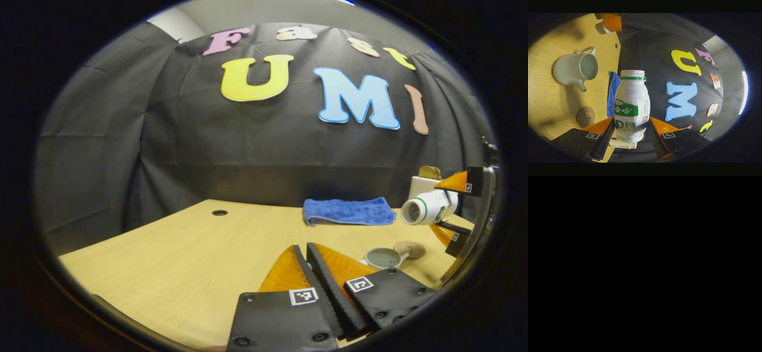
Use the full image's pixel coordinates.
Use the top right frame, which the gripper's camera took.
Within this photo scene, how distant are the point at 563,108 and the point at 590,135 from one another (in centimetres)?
10.3

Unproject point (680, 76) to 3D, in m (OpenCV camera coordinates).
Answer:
(0.266, -0.100, 0.561)

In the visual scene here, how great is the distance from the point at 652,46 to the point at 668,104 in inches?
21.70

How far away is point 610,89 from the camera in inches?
12.35

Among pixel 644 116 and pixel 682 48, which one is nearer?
pixel 644 116

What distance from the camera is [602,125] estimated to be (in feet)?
0.30

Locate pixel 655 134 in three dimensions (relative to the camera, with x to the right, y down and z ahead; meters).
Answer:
(0.017, 0.067, 0.089)

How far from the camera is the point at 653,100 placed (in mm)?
503

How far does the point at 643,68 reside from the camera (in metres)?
0.57

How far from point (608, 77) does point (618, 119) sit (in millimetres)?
271

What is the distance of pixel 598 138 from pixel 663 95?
48.8 centimetres

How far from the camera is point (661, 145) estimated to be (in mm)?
64

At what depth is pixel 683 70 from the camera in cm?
58.4

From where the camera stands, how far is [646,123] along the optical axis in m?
0.12

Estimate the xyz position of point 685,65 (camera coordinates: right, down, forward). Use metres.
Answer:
(0.356, -0.224, 0.604)

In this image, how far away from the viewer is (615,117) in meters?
0.11

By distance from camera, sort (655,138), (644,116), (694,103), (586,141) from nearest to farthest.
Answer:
(586,141) → (655,138) → (644,116) → (694,103)

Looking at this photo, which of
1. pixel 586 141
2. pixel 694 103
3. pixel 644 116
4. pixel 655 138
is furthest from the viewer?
pixel 694 103

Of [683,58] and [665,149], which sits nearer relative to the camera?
[665,149]

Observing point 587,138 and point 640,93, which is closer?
point 587,138

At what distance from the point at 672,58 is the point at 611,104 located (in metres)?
0.60

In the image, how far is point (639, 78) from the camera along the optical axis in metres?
0.10

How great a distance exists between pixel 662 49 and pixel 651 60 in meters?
0.19
